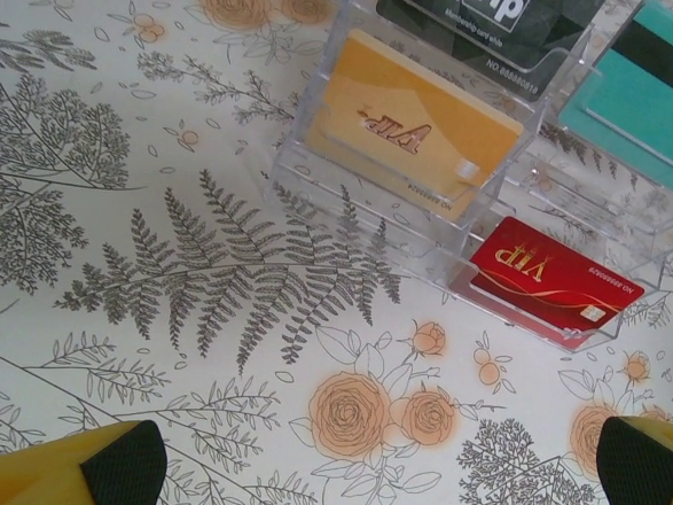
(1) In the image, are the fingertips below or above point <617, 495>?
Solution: Above.
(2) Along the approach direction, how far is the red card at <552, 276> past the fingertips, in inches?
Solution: 5.4
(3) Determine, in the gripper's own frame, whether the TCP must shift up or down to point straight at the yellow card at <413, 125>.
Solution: up
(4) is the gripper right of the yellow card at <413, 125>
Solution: No.
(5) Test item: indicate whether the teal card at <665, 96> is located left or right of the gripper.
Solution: right
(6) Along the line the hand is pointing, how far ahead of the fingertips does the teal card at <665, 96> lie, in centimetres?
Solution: 14.4
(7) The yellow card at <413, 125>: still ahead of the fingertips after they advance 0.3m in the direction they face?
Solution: No.
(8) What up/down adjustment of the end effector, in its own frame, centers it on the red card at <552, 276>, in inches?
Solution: 1.1 down
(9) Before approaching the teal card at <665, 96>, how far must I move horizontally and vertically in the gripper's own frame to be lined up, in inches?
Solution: 5.1 right / 2.3 up
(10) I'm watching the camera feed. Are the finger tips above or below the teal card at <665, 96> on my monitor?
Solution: Below.
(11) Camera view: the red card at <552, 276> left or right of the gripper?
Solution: right
